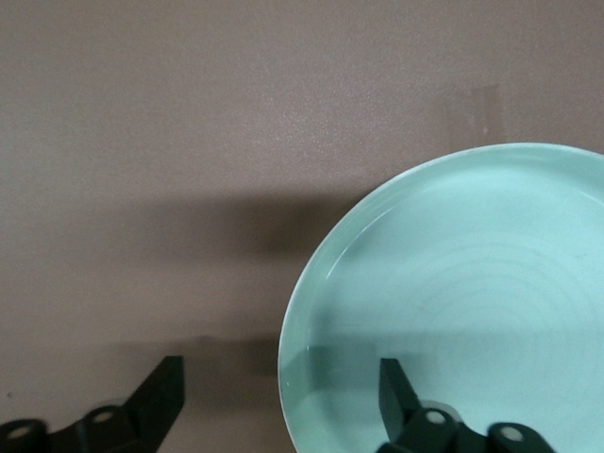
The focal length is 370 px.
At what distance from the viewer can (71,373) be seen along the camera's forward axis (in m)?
0.18

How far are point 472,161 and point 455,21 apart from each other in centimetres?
5.7

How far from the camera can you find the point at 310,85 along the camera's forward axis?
152 mm

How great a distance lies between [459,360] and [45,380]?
0.649ft

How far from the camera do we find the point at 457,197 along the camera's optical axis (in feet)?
0.50

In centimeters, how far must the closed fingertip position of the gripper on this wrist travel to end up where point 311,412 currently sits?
2.6

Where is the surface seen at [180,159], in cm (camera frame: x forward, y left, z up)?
(15.9, 5.4, 3.1)

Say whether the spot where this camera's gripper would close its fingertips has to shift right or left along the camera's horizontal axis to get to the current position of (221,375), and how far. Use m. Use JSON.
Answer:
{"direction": "left", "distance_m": 0.030}

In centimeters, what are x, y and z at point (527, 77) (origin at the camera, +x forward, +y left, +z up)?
(14.8, -9.1, 6.3)

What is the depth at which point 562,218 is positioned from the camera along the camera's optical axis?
0.15 m

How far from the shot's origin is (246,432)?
0.584ft

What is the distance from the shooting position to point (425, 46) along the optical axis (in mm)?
148

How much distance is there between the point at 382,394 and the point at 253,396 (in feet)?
0.21

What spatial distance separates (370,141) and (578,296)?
0.11m

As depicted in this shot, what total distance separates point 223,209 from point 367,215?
0.06m

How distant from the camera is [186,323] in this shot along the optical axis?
17.0cm

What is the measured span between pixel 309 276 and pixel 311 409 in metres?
0.06

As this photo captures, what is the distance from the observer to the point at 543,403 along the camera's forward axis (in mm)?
167

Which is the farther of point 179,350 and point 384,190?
point 179,350

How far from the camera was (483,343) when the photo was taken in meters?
0.16

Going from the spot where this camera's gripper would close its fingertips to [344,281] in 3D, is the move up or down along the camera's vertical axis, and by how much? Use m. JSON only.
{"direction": "up", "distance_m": 0.040}

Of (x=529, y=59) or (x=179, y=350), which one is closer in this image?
(x=529, y=59)

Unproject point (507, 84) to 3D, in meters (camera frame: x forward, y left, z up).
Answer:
(0.149, -0.083, 0.060)

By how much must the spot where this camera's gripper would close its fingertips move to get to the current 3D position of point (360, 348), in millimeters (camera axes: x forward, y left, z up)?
(2, -35, 8)
